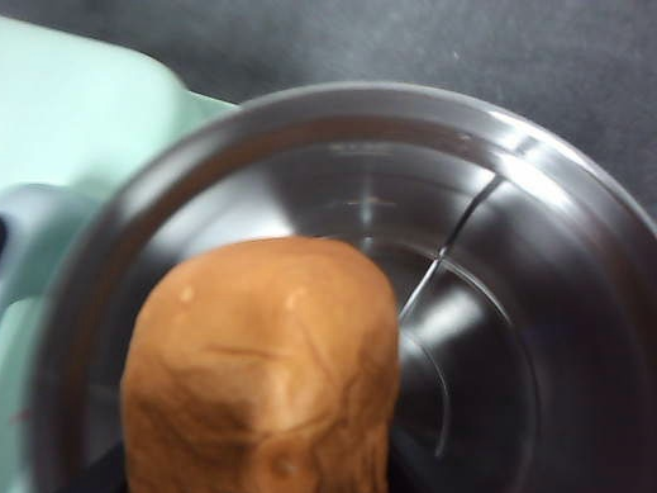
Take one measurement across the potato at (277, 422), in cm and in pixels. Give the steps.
Actual size: about 4.4 cm
Edge pixels: (122, 422), (390, 422)
Size in pixels = 390 - 122 = 268 px
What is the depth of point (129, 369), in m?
0.090
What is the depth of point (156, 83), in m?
0.200
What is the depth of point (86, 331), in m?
0.139
